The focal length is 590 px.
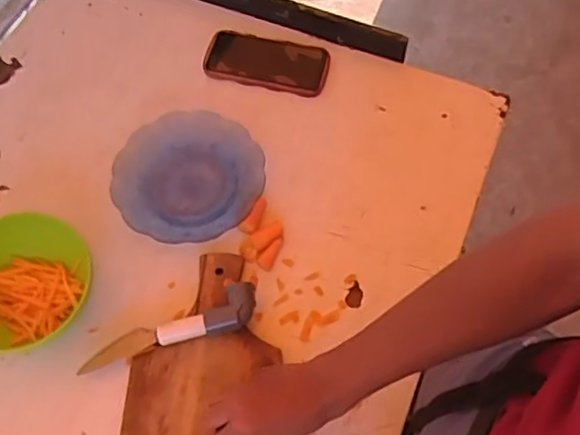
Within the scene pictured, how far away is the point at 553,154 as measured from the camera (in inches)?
64.12

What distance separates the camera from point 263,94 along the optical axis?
80.9 cm

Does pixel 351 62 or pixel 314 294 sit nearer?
pixel 314 294

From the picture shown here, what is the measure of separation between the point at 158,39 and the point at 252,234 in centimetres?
35.6

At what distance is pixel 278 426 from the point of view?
0.53 meters

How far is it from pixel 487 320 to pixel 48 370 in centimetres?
47.7

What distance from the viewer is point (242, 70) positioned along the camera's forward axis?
823 mm

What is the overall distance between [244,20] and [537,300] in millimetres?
625

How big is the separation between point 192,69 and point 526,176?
1.06m

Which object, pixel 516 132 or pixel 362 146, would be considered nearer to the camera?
pixel 362 146

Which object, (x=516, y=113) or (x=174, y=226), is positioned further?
(x=516, y=113)

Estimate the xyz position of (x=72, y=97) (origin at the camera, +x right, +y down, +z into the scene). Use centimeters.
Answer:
(-30.3, -16.8, 82.7)

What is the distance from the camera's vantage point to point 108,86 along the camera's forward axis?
0.83 metres

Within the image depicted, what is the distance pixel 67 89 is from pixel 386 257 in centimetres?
50.1

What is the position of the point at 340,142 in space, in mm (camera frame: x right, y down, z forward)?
(66, -98, 779)

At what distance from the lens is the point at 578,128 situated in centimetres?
168.6

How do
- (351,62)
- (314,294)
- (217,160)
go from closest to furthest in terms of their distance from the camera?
(314,294)
(217,160)
(351,62)

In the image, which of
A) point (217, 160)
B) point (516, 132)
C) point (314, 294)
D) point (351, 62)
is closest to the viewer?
point (314, 294)

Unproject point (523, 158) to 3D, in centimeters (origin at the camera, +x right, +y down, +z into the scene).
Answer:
(62.4, -15.7, 158.7)

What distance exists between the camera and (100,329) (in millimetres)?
673

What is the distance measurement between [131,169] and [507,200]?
3.639 ft

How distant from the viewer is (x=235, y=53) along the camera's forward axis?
834mm

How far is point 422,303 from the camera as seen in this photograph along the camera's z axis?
46.6cm
